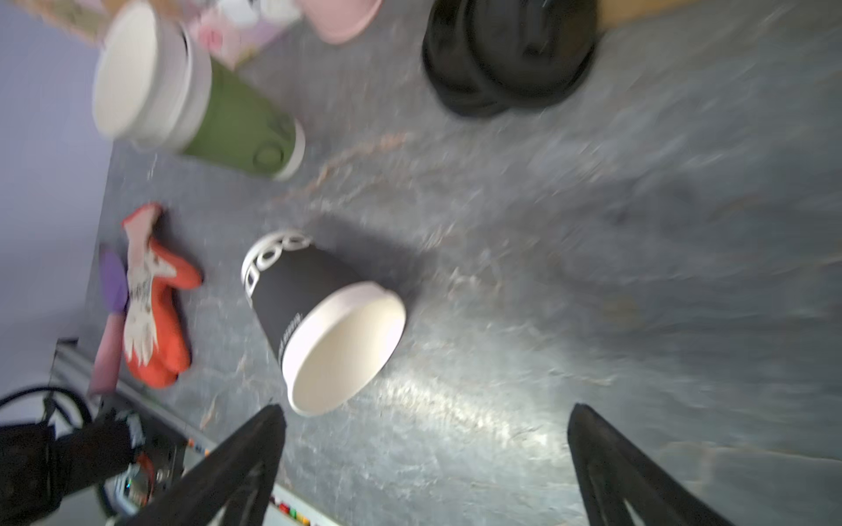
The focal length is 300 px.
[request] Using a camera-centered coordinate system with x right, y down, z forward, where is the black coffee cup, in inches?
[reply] (-1.9, 1.3, 6.3)
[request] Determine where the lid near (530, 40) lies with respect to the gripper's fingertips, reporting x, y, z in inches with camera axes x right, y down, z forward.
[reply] (2.4, -6.6, 3.0)
